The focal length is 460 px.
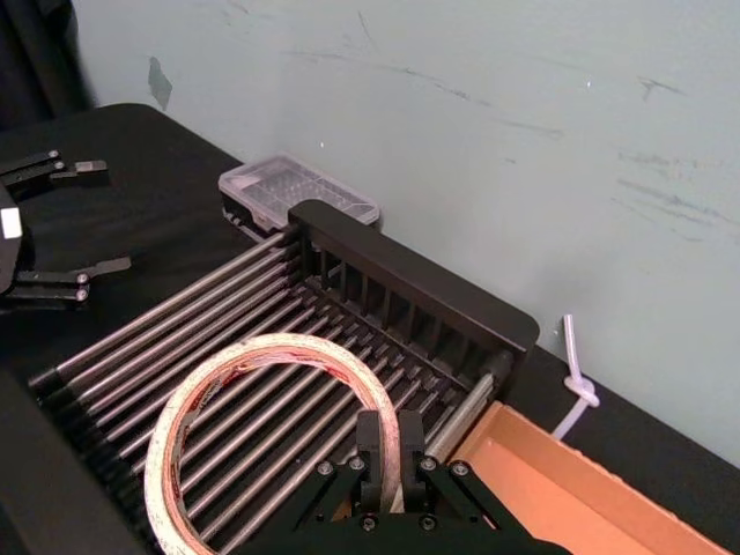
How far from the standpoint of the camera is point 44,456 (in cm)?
21.4

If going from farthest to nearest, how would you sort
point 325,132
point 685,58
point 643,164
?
point 325,132 > point 643,164 > point 685,58

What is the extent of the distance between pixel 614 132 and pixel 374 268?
0.586 feet

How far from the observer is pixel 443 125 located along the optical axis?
36.1 cm

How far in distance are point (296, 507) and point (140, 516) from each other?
0.18m

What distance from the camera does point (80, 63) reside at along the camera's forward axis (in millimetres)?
847

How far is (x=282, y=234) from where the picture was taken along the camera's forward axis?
36.3 centimetres

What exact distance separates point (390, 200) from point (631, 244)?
22.0 centimetres

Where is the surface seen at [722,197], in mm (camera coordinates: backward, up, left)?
(-258, 50, -200)

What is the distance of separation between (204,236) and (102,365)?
0.722 ft

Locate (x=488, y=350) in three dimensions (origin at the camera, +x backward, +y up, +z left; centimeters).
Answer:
(-29.6, -4.3, -7.5)

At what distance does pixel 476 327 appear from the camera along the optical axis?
0.964ft

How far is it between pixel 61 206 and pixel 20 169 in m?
0.24

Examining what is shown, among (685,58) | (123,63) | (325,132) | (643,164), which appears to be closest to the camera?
(685,58)

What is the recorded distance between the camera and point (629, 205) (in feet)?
0.96

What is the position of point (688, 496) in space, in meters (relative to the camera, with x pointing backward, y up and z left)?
(-0.305, -0.144, -0.213)

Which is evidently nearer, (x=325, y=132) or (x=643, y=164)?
(x=643, y=164)

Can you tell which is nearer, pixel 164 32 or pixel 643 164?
pixel 643 164

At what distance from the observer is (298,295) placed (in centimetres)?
40.2

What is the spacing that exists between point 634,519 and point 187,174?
1.858 ft

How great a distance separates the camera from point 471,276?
42.3cm

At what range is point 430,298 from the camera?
30.9 cm

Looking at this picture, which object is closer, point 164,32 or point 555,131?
point 555,131
